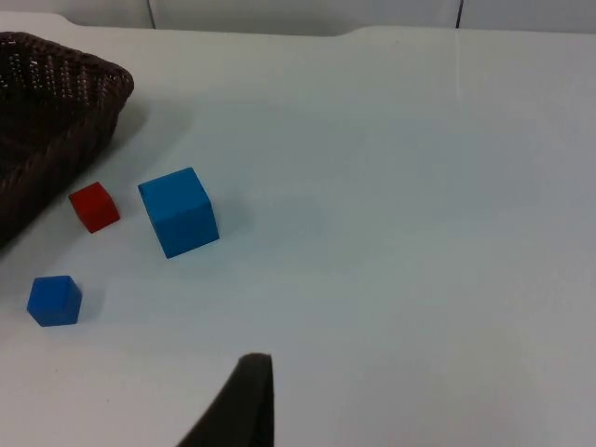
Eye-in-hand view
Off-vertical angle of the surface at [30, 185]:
18°
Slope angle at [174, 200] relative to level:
1°
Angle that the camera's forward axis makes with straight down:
42°
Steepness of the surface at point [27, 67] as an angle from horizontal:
68°
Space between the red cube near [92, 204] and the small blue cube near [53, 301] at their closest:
2.7in
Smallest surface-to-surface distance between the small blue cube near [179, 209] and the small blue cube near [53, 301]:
2.8in
